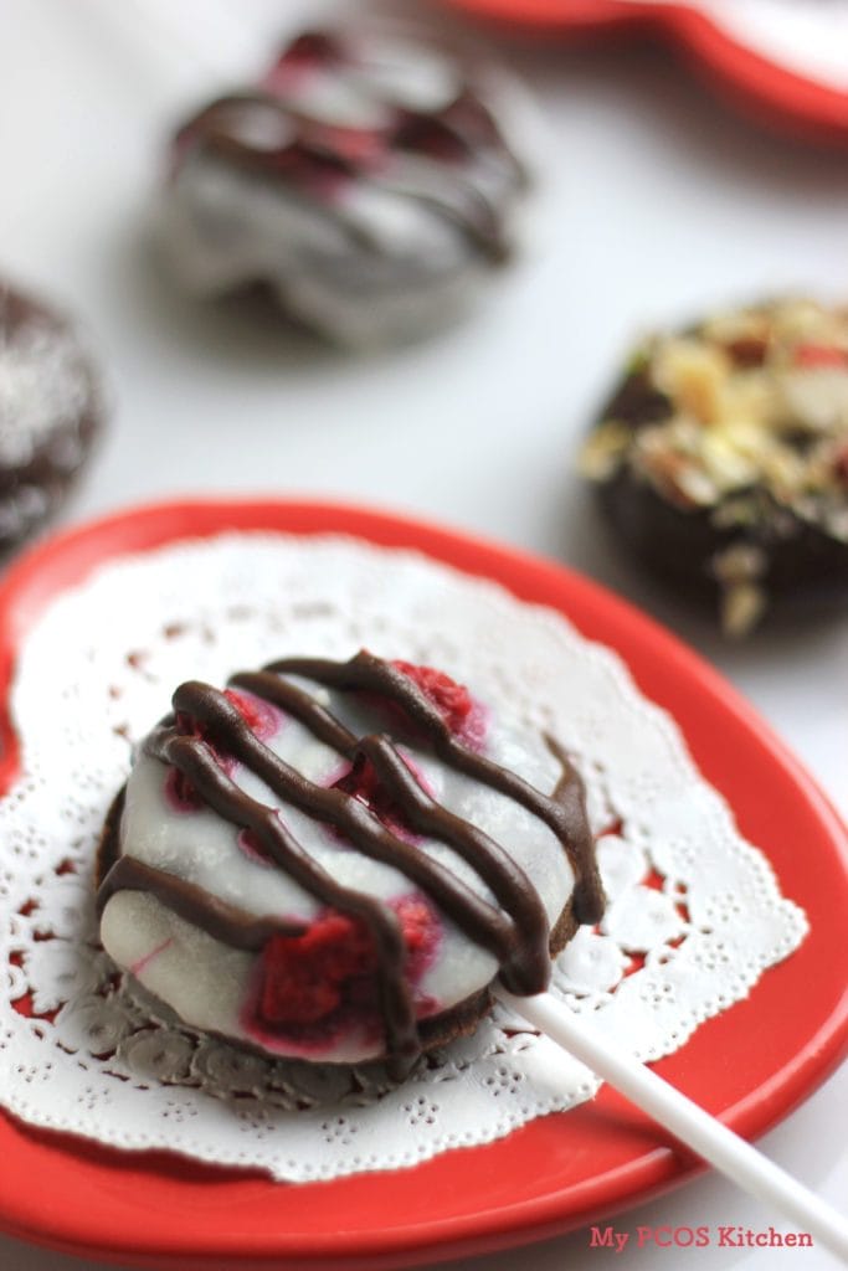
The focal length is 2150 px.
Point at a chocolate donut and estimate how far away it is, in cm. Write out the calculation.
Position in the image: (342, 858)
Edges: (102, 869), (590, 847)
Apparent size = √((590 - 102)² + (869 - 847)²) = 488 px
Actual size ≈ 6.0 cm
Distance from the camera = focal length · actual size / apparent size = 2150 · 6.0 / 488 = 26.4 cm
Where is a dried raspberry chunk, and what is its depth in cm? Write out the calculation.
Position in the image: (441, 693)
Edges: (396, 659), (468, 720)
Apparent size = √((468 - 396)² + (720 - 659)²) = 94 px
Actual size ≈ 1.2 cm
Distance from the camera = focal length · actual size / apparent size = 2150 · 1.2 / 94 = 27.4 cm
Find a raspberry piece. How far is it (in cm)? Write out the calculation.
Position in the image: (337, 965)
Edges: (257, 1002), (437, 919)
Apparent size = √((437 - 257)² + (1002 - 919)²) = 198 px
Actual size ≈ 2.3 cm
Distance from the camera = focal length · actual size / apparent size = 2150 · 2.3 / 198 = 25.0 cm
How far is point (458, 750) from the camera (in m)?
0.276
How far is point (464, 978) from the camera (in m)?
0.259
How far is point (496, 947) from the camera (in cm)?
26.0
